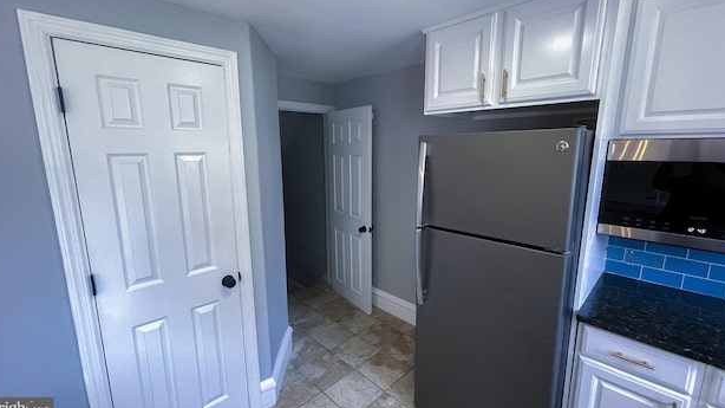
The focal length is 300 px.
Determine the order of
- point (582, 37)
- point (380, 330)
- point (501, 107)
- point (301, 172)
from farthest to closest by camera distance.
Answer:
point (301, 172), point (380, 330), point (501, 107), point (582, 37)

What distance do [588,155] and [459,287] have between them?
811 millimetres

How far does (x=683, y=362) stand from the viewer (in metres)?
1.08

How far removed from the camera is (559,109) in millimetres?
1762

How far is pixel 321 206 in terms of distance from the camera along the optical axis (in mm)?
3625

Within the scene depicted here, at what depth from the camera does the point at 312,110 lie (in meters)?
3.05

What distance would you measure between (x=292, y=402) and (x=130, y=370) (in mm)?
965

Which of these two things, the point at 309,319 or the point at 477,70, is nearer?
the point at 477,70

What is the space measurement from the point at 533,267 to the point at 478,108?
33.2 inches

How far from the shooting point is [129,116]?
4.31ft

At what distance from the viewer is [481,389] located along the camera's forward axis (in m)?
1.51

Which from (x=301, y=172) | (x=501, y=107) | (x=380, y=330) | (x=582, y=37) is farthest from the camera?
(x=301, y=172)

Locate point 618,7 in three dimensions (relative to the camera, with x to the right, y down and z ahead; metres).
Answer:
(0.99, -0.76, 1.17)

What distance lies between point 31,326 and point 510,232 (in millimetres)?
1980

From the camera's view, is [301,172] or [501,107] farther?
[301,172]

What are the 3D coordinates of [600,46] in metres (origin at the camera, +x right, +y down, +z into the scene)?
(0.96, -0.63, 1.22)

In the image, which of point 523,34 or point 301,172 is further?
point 301,172

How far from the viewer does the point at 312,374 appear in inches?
86.6

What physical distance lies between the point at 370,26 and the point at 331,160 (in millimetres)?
1686

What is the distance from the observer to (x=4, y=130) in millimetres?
1092

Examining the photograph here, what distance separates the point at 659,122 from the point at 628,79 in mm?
207

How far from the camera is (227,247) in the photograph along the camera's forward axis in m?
1.64

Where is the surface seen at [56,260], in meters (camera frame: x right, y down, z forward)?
(-1.23, 0.23, 1.22)
